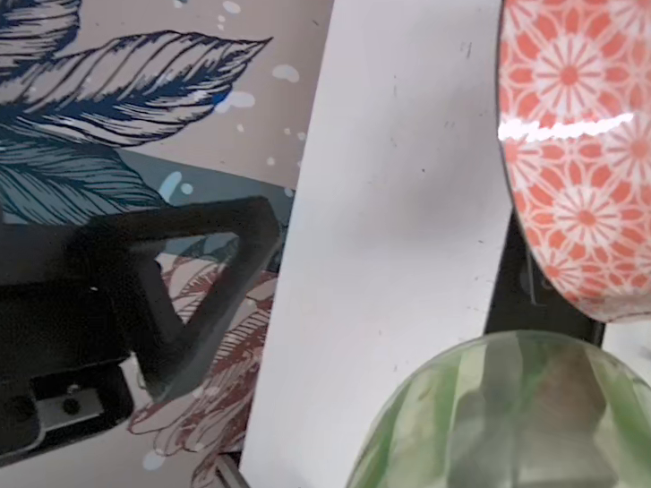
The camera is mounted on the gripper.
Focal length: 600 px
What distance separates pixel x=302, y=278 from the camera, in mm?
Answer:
574
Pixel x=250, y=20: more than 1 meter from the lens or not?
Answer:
nope
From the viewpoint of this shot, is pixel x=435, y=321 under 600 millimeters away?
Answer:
yep
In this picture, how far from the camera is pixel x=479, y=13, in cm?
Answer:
36.6
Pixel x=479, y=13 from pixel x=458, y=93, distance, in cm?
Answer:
4.8
